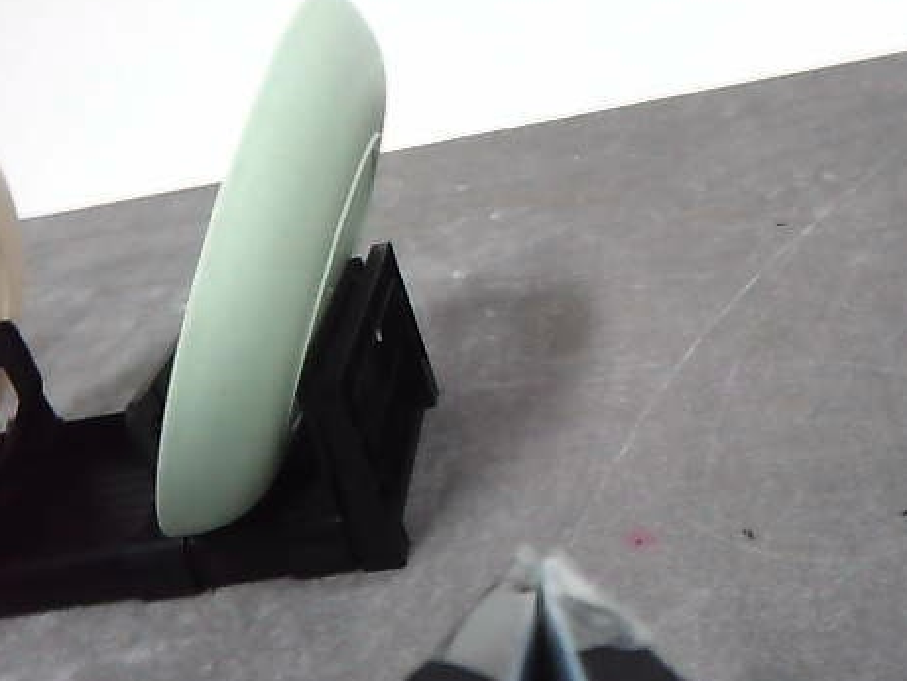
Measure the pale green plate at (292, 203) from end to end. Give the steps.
Physical span ≈ 17.5 cm
Endpoints: (180, 534), (357, 12)
Span in pixels = √((357 − 180)² + (534 − 12)²) = 551 px
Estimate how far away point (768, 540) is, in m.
0.296
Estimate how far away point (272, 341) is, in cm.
24.5
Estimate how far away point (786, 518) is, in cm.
30.2
